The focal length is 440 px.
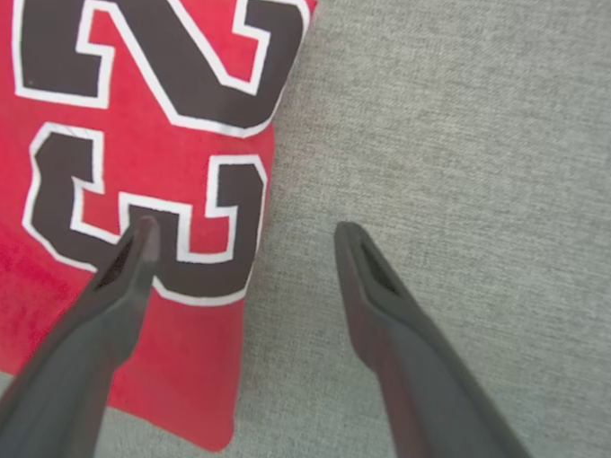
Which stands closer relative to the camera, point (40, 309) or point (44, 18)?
point (44, 18)

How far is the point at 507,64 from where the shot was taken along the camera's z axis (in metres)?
0.144

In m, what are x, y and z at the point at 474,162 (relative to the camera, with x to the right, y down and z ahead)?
(0.052, -0.021, 0.148)

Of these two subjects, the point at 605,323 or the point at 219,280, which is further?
the point at 605,323

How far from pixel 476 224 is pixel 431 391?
3.48 inches

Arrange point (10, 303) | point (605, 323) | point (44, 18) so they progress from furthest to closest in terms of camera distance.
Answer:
point (605, 323) → point (10, 303) → point (44, 18)

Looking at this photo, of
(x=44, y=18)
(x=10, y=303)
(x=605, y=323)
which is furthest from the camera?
(x=605, y=323)

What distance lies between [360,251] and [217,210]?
0.038m

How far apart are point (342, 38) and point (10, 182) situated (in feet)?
0.383

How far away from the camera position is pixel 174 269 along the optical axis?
0.382 ft

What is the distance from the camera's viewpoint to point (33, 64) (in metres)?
0.104

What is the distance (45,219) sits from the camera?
0.393ft

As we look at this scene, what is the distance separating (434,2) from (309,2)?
0.049 metres

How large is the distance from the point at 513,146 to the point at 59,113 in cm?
13.5

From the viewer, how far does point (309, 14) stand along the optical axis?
11.7cm

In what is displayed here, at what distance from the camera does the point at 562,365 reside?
0.156 meters

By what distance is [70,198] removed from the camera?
115mm

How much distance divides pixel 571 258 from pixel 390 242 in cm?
5.3

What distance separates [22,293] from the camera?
0.131 metres

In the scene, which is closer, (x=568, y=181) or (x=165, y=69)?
(x=165, y=69)

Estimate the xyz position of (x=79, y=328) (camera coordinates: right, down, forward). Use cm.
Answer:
(-3.8, 1.7, 7.0)

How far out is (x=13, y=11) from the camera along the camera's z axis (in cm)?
10.1

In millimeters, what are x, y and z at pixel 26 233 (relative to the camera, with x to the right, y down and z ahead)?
(-86, 2, 125)
